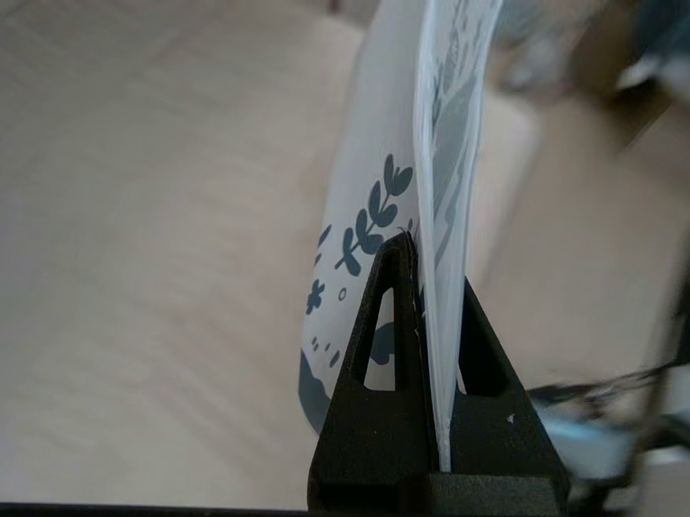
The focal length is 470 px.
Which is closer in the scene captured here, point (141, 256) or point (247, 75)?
point (141, 256)

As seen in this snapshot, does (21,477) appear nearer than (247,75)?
Yes

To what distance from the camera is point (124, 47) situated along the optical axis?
31.9 centimetres

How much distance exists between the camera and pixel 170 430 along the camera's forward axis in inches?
8.23

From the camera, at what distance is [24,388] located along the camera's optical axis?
21.2 cm

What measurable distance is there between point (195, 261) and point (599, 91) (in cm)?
165.3

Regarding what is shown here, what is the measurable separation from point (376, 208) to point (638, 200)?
4.862ft

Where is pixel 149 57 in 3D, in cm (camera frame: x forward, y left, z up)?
(31.7, 12.9, 13.3)

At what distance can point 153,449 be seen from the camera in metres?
0.205

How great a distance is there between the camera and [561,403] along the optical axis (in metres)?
0.782

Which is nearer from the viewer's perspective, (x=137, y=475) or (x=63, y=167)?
(x=137, y=475)

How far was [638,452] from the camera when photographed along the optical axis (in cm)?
40.8

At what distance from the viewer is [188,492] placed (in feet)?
0.650

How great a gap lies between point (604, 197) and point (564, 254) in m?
0.271

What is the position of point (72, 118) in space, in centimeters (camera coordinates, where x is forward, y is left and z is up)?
(28.6, 16.1, 8.3)

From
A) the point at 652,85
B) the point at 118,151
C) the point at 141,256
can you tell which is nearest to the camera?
the point at 141,256

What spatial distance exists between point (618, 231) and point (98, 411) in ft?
4.576

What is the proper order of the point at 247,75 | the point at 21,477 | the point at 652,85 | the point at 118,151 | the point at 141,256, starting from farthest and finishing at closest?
1. the point at 652,85
2. the point at 247,75
3. the point at 118,151
4. the point at 141,256
5. the point at 21,477

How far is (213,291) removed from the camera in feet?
0.795

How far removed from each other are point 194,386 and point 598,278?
122.6 centimetres

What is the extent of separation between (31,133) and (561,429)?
784 mm

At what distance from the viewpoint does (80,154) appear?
0.275m

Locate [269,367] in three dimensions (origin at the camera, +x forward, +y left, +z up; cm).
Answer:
(22.7, 3.6, -5.3)
